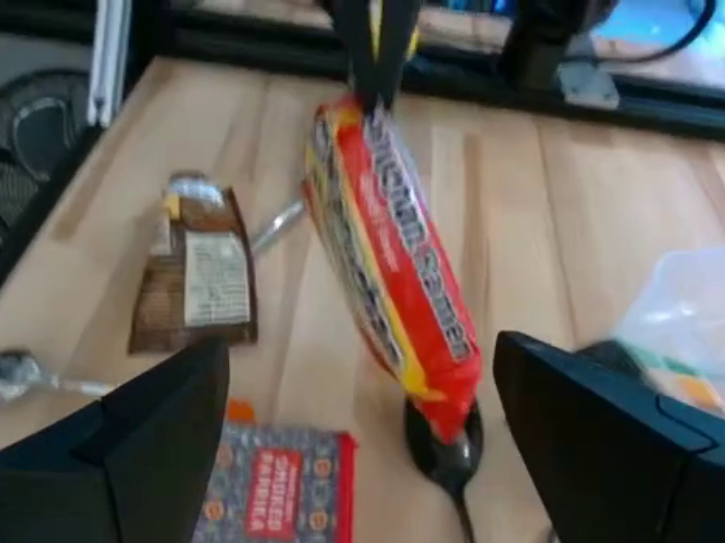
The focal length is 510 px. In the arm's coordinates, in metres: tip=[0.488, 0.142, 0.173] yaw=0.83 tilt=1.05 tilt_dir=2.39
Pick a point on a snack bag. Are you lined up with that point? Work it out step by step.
Snack bag: pixel (367, 211)
Spot straight below the gripper: (341, 520)
Error right in the picture ≈ 0.004 m
Error up in the picture ≈ 0.067 m
Picture right, in the arm's axes = (cos(yaw), sin(yaw)) = (cos(0.83), sin(0.83)) = (0.675, 0.738)
Picture up, in the arm's axes = (-sin(yaw), cos(yaw)) = (-0.738, 0.675)
Move = error right · picture right + error up · picture up = 0.004 · (0.675, 0.738) + 0.067 · (-0.738, 0.675) = (-0.047, 0.048) m
Target = tip + move = (0.488, 0.142) + (-0.047, 0.048) = (0.441, 0.190) m
Distance to move = √((-0.047)² + 0.048²) = 0.067 m
Lined up (within 0.02 m)? 0.067 ≥ 0.02, so no
